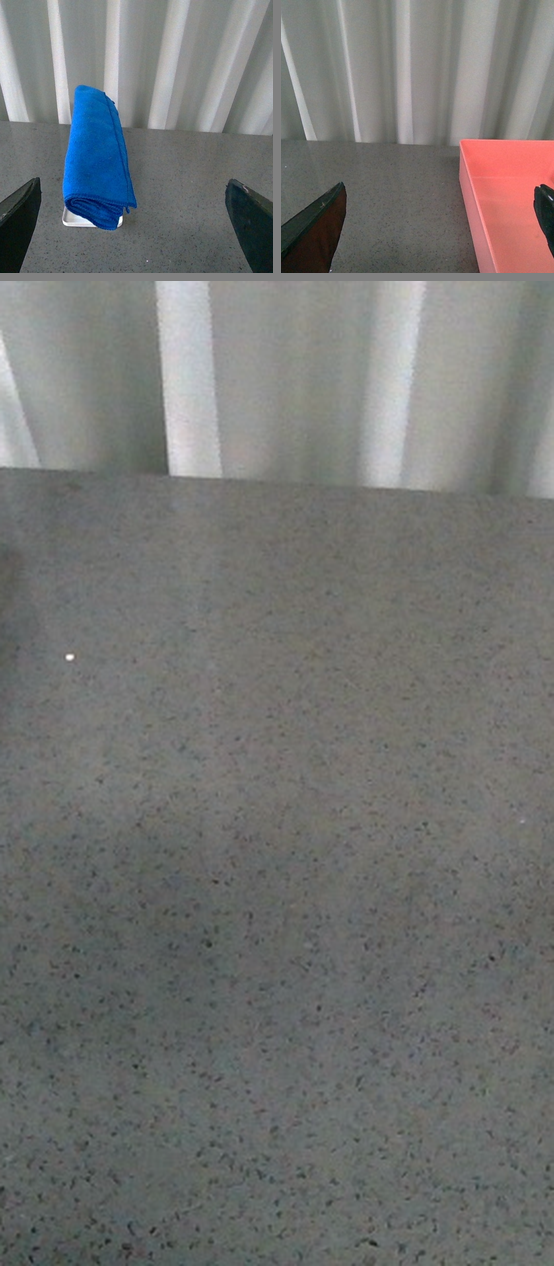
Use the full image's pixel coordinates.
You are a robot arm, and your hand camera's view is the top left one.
Seen from the wrist camera, the towel near (97, 156) is offset from the fingertips by 29mm left.
The towel near (97, 156) lies ahead of the gripper tips, along the gripper axis, by 202mm.
